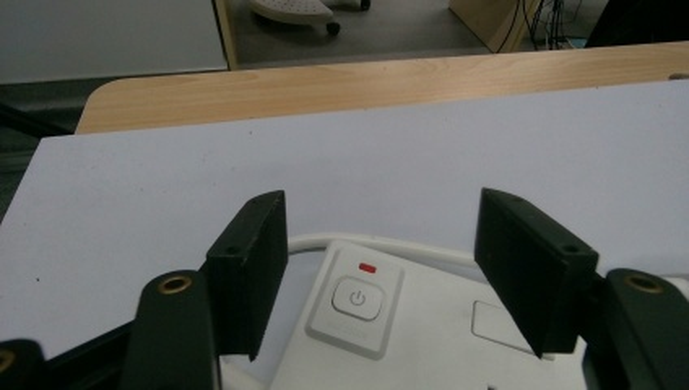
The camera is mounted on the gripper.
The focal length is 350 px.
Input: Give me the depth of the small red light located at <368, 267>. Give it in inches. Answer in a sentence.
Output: The distance between the lens and the small red light located at <368, 267> is 5.5 inches.
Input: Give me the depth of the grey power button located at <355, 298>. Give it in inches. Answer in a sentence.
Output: The distance between the lens and the grey power button located at <355, 298> is 5.2 inches.
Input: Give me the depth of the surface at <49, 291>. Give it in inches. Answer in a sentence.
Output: The distance between the lens and the surface at <49, 291> is 6.0 inches.
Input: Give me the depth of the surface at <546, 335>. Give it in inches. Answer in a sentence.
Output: The distance between the lens and the surface at <546, 335> is 2.9 inches.
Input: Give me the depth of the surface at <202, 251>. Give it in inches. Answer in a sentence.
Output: The distance between the lens and the surface at <202, 251> is 6.7 inches.
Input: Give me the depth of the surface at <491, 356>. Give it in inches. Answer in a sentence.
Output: The distance between the lens and the surface at <491, 356> is 4.9 inches.
